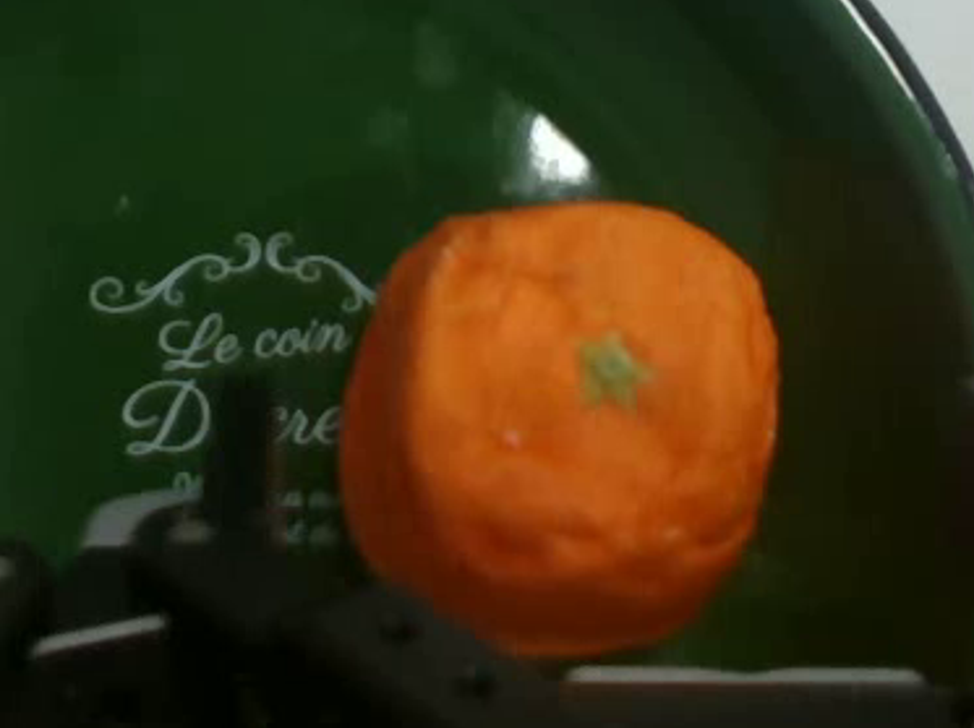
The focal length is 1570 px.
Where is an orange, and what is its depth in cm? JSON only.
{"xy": [565, 413], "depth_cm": 19.4}
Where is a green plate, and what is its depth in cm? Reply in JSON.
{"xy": [40, 35], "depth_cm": 26.1}
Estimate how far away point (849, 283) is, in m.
0.236
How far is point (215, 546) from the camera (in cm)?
12.9
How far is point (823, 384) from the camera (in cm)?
23.8
